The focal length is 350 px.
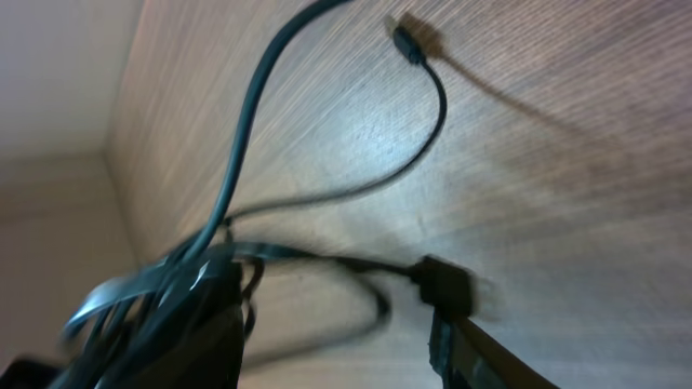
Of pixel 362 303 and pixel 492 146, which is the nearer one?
pixel 492 146

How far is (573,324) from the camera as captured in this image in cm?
16.8

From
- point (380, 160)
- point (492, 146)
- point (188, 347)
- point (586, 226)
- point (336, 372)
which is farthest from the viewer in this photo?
point (336, 372)

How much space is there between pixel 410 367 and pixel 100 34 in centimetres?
55.1

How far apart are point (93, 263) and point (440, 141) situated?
2.502 ft

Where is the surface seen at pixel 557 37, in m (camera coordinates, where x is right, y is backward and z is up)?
(0.092, -0.149, 0.067)

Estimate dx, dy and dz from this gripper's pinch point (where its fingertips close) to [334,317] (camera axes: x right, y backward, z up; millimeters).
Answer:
(-6, -205, -71)

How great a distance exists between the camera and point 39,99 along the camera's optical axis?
53.6cm

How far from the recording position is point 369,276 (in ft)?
0.851

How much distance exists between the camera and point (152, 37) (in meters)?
0.441

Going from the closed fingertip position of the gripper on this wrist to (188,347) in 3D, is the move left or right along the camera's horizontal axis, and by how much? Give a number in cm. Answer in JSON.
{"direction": "left", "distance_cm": 3.0}

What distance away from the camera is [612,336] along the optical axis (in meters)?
0.158

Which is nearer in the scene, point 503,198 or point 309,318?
point 503,198

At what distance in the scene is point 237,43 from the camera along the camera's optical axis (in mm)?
315

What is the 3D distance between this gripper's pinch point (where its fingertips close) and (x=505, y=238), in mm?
123

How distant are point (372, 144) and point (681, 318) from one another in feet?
0.557

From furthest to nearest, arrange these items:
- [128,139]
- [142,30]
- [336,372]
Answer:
1. [128,139]
2. [142,30]
3. [336,372]

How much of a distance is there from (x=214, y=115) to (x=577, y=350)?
0.361 m

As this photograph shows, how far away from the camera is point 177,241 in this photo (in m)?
0.535

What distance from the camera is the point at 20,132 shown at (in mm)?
586

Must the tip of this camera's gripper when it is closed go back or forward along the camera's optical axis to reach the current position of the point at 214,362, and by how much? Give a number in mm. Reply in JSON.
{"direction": "back", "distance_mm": 22}

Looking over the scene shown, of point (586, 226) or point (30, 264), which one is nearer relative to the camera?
point (586, 226)

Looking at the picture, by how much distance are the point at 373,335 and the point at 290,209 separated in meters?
0.126

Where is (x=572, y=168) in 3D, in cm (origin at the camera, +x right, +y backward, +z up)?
(10.3, -15.5, 1.1)

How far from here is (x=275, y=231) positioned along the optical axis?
13.26 inches

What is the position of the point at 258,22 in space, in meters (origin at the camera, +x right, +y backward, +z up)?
(-0.068, -0.287, 0.141)

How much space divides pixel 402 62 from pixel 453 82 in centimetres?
3.5
